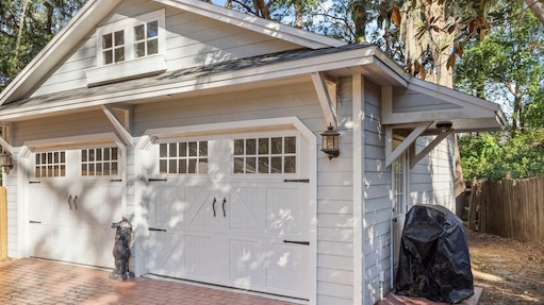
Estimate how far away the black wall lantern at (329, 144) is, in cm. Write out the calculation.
Edges: (330, 124), (330, 159)
Actual size ≈ 36.6 cm
Size in pixels = 159 − 124 = 35 px
Focal length ≈ 450 px
Distance = focal length × actual size / size in pixels = 450 × 36.6 / 35 = 470.6 cm
